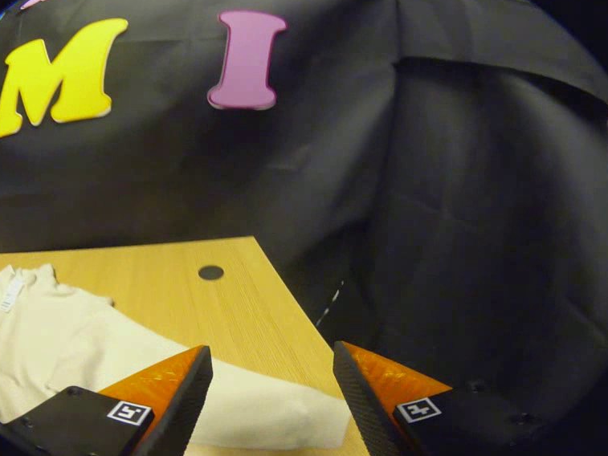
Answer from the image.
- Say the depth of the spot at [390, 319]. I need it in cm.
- 63.0 centimeters
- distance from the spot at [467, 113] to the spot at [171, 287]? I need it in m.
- 0.751 meters
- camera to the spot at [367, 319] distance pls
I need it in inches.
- 28.3 inches
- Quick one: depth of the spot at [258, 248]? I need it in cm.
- 59.1 centimeters
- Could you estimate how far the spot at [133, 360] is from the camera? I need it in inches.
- 9.7 inches
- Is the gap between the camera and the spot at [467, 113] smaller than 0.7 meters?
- yes
